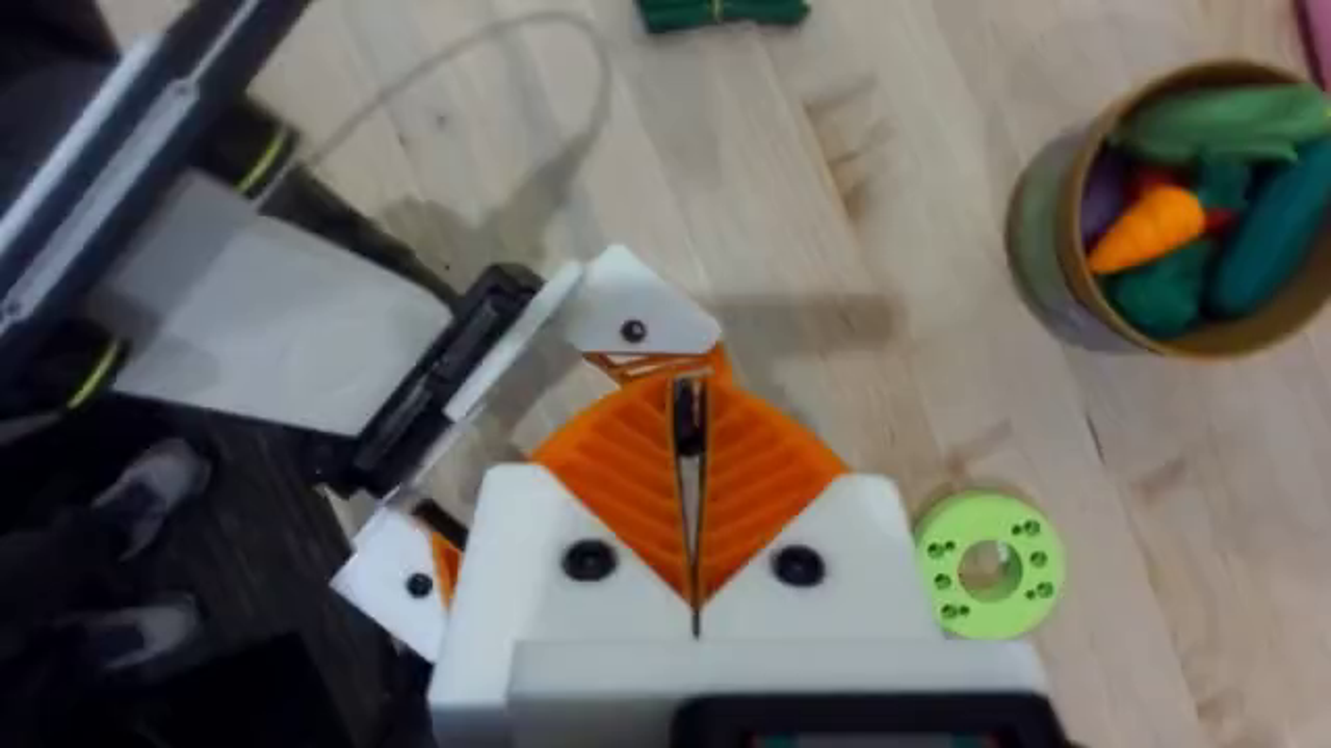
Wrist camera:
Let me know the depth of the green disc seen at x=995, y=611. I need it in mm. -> Approximately 448 mm.
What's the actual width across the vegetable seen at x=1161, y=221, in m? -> Approximately 0.027 m.
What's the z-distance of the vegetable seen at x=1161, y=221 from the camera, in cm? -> Approximately 36.0 cm.
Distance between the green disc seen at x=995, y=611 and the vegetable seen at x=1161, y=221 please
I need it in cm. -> Approximately 23.5 cm.
